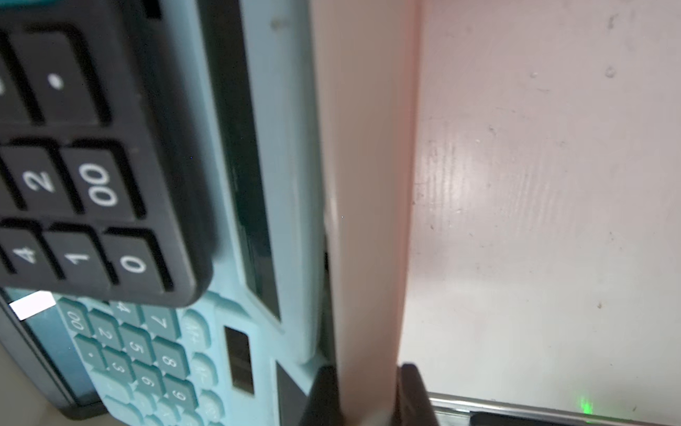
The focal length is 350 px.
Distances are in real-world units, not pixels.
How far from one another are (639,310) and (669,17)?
16.8 centimetres

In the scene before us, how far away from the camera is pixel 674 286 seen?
200 millimetres

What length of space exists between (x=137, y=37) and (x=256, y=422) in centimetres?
12.0

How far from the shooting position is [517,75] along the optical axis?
164mm

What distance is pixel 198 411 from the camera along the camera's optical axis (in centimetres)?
14.8

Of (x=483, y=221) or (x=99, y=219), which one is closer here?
(x=99, y=219)

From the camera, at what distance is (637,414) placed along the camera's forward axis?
0.262 m

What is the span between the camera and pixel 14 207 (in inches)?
3.77

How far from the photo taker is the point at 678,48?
140 mm

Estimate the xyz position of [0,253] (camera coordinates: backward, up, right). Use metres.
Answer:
(-0.105, -0.009, -0.091)

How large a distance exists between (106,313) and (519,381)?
279 millimetres

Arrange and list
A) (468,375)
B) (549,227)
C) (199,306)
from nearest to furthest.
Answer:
(199,306), (549,227), (468,375)

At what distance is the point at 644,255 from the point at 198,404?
243 mm

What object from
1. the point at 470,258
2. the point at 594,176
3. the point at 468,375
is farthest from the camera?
the point at 468,375

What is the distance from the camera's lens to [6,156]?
0.087 m

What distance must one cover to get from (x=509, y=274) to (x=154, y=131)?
219 millimetres

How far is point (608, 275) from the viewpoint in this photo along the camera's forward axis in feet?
0.681

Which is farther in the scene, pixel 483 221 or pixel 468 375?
pixel 468 375

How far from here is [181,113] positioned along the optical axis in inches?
3.05

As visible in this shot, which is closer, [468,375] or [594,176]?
[594,176]

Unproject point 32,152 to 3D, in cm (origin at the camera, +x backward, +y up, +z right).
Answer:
(-8.4, 1.3, -6.8)

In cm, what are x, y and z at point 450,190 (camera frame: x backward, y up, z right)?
(-20.7, 1.3, 6.7)

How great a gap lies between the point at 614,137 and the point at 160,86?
20.1 centimetres
